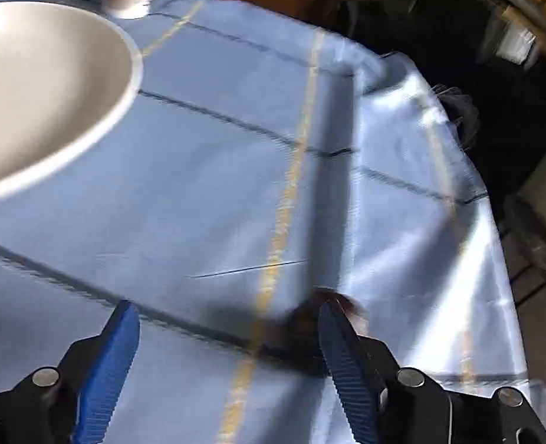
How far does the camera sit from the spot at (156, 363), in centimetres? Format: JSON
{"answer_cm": 14.2}

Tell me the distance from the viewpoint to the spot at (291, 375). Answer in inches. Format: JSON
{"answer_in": 6.2}

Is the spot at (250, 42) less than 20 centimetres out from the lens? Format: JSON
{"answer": false}

